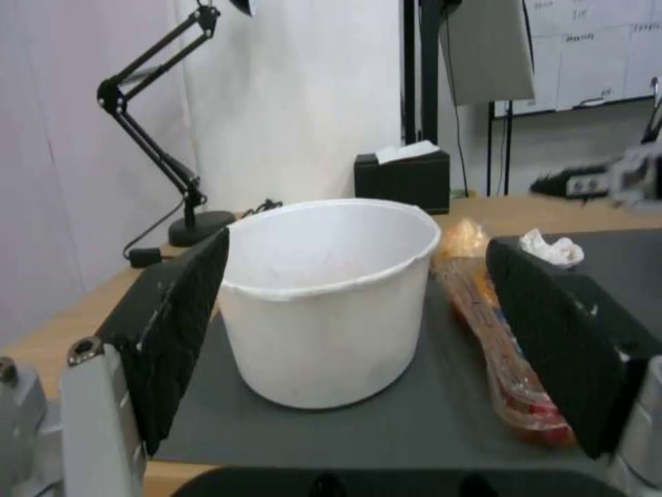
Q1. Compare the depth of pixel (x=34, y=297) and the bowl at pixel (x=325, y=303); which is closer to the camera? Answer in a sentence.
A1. Between pixel (x=34, y=297) and the bowl at pixel (x=325, y=303), the lens is nearest to the bowl at pixel (x=325, y=303).

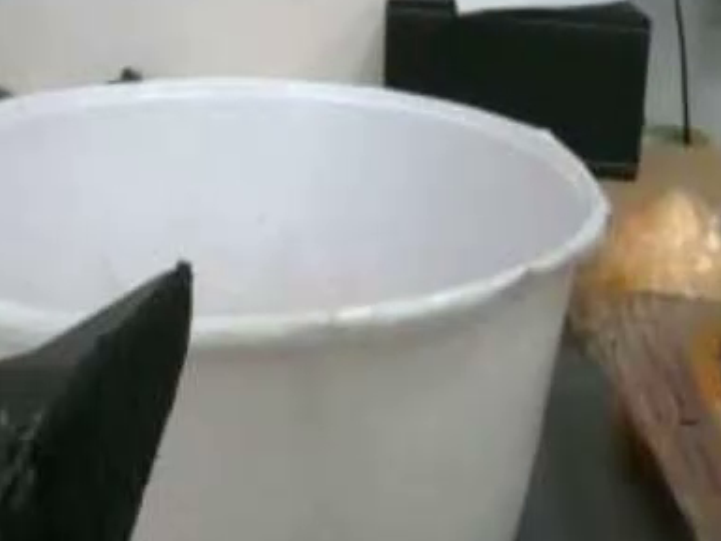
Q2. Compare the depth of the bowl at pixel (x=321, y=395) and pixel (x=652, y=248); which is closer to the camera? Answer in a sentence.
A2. Between the bowl at pixel (x=321, y=395) and pixel (x=652, y=248), the lens is nearest to the bowl at pixel (x=321, y=395).

